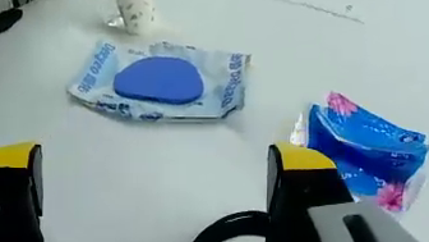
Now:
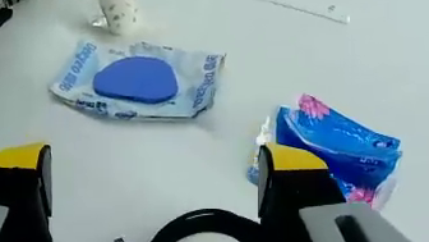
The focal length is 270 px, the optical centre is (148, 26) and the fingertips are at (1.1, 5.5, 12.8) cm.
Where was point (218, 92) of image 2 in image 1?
[247, 92]
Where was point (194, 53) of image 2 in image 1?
[215, 52]
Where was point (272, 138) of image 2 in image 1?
[305, 136]
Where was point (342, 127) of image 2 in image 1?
[370, 124]
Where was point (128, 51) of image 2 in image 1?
[148, 51]
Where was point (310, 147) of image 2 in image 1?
[342, 144]
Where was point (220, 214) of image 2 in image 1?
[258, 216]
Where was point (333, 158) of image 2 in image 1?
[365, 154]
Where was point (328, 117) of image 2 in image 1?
[356, 114]
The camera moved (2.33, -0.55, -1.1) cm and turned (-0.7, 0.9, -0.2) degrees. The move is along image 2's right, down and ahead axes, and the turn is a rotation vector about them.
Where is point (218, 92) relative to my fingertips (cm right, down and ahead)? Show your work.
Match in image 1: (247, 92)
Lens distortion: too large to triangulate
Depth by eye ≈ 30.1 cm
Right of the camera ≈ 8.1 cm
Down from the camera ≈ 7.8 cm
Offset = (right, down, depth) - fingertips = (8.1, 7.8, 30.1) - (1.1, 5.5, 12.8) = (7.0, 2.3, 17.3) cm
Would closing now pinch that exact spot? no
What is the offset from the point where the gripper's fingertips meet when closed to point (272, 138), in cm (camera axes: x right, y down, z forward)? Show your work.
Match in image 1: (305, 136)
Lens distortion: too large to triangulate
Depth by eye ≈ 20.8 cm
Right of the camera ≈ 11.0 cm
Down from the camera ≈ 10.1 cm
Offset = (right, down, depth) - fingertips = (11.0, 10.1, 20.8) - (1.1, 5.5, 12.8) = (9.9, 4.6, 8.0) cm
Would closing now pinch that exact spot? no
